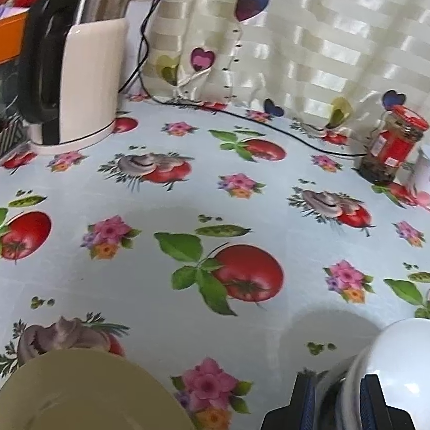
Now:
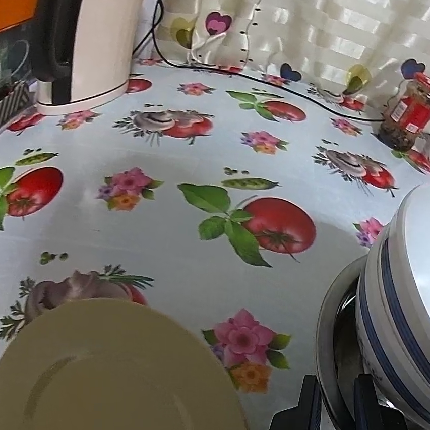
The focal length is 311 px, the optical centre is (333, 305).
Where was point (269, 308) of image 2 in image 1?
[234, 356]
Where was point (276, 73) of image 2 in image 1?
[260, 109]
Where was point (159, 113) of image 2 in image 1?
[142, 156]
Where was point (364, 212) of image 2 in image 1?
[335, 255]
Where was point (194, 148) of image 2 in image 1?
[172, 194]
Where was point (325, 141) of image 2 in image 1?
[302, 181]
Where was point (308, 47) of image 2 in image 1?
[289, 82]
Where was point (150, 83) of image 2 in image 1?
[136, 123]
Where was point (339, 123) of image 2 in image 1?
[319, 160]
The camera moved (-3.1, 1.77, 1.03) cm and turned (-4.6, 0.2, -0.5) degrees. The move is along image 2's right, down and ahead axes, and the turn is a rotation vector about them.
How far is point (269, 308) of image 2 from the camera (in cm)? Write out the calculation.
In image 1: (234, 356)
Lens distortion: too large to triangulate
Depth by eye ≈ 21.4 cm
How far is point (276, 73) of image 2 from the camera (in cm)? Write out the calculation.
In image 1: (260, 109)
Lens distortion: too large to triangulate
Depth by eye ≈ 44.6 cm
